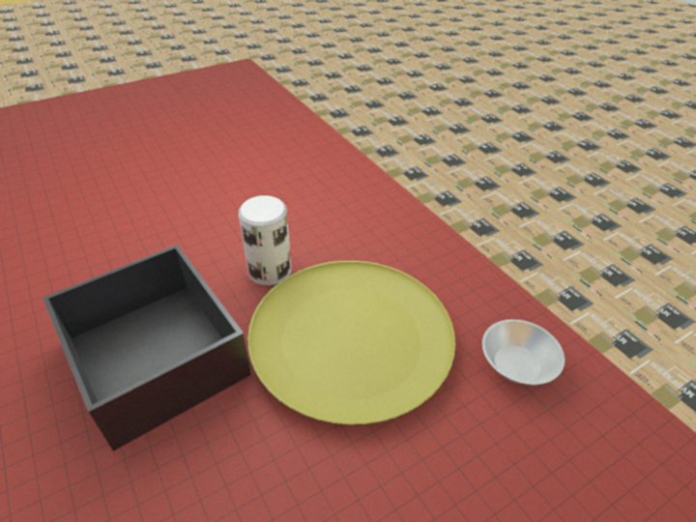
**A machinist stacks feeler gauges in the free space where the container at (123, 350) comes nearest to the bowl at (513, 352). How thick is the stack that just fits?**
29.3cm

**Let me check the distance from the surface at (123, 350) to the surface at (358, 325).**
31.1cm

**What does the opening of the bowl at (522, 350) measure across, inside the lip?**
9.6cm

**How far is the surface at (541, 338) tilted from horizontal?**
57°

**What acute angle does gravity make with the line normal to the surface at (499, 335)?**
55°

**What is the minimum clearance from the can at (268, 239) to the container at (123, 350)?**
8.1cm

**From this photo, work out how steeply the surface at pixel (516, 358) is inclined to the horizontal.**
0°

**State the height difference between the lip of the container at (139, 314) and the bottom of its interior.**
7.8cm

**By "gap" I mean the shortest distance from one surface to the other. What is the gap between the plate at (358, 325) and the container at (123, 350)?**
0.4cm

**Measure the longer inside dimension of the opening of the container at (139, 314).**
18.1cm

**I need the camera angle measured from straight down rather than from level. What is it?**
47°

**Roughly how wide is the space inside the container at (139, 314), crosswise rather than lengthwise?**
16.3cm

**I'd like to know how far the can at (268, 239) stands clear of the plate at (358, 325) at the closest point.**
1.1cm

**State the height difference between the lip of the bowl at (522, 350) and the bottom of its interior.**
2.8cm

